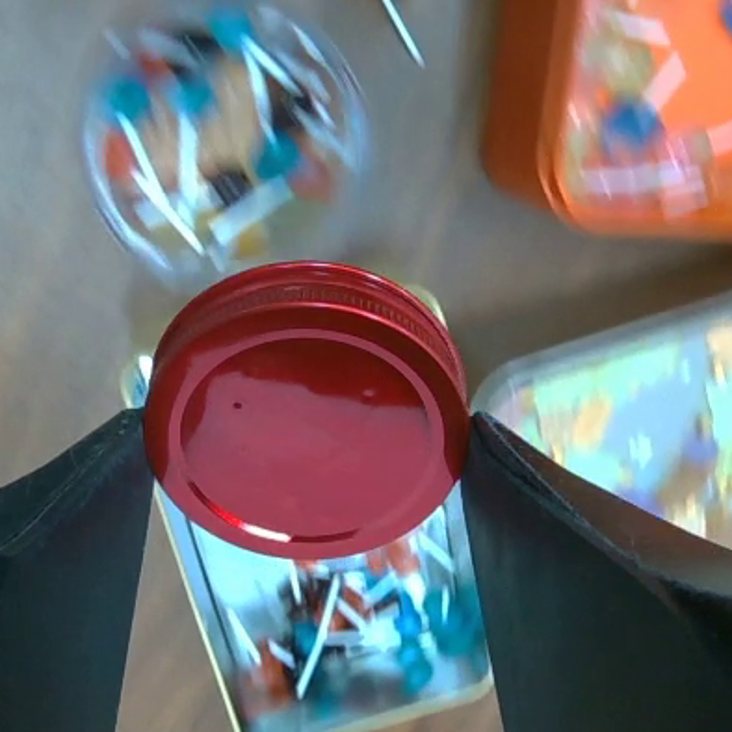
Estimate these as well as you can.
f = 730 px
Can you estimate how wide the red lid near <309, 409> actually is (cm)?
6.0 centimeters
